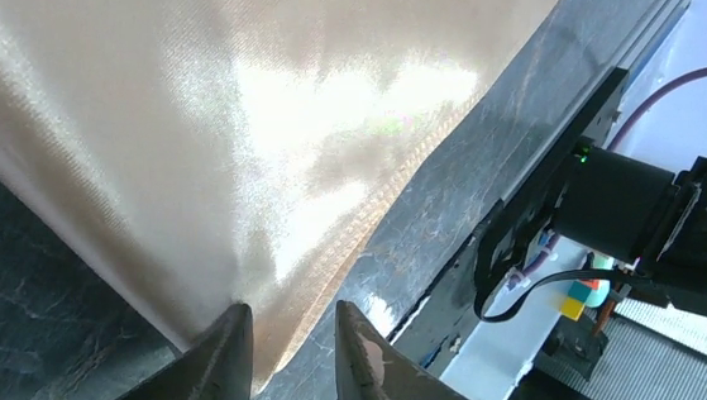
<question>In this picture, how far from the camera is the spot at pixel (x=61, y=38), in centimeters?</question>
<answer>~7.8 centimeters</answer>
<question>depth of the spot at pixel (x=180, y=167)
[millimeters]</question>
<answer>~108 millimeters</answer>
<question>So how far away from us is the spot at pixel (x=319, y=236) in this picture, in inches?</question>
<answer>~6.2 inches</answer>
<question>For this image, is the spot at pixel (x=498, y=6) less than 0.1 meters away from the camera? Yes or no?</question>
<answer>No</answer>
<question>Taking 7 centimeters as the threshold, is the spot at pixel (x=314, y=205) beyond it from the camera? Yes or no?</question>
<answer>Yes</answer>
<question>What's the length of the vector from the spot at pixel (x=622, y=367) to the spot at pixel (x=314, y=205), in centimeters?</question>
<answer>~434.7 centimeters</answer>
